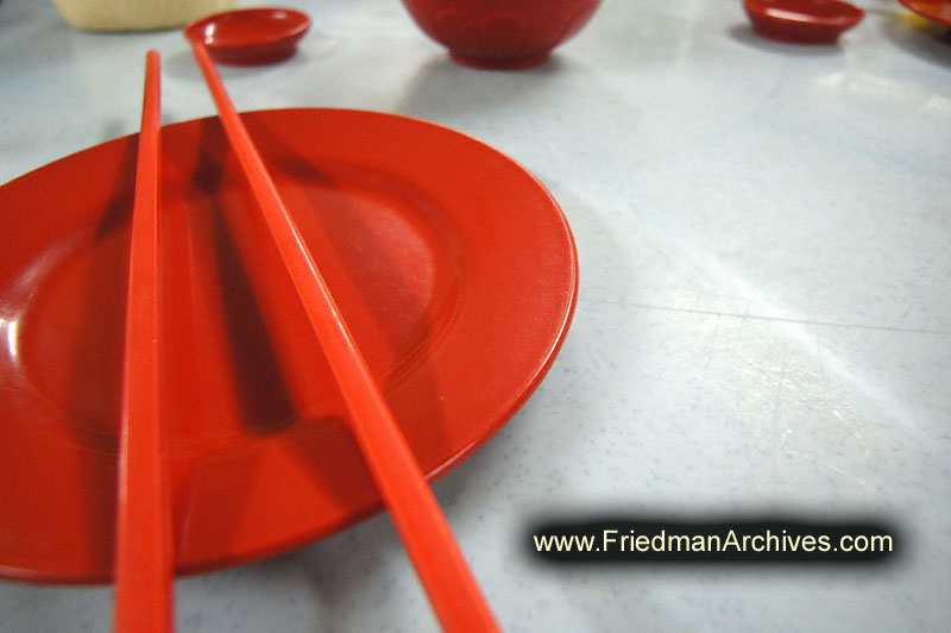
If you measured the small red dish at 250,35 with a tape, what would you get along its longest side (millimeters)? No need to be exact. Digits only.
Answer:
74
